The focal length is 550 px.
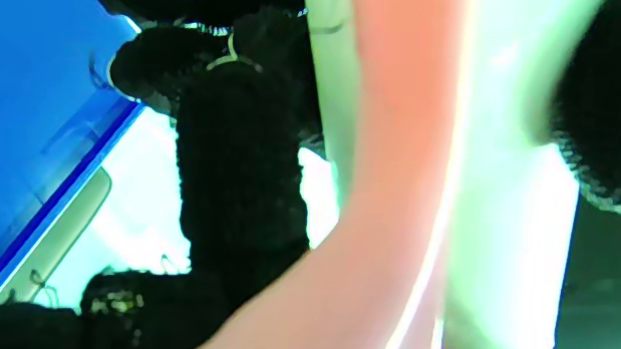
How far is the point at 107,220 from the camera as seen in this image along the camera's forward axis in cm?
54.9

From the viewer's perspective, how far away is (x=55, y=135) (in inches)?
9.63

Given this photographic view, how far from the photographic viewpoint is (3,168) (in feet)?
0.718

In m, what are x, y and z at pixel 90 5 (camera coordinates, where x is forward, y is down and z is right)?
(0.285, -0.093, -0.119)

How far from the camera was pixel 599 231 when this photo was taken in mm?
2870

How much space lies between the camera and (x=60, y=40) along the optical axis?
26.1cm

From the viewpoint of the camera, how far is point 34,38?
9.75 inches

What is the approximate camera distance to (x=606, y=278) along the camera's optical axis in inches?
107.52

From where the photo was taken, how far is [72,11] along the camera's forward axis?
272 millimetres

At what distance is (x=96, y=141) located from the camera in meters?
0.264
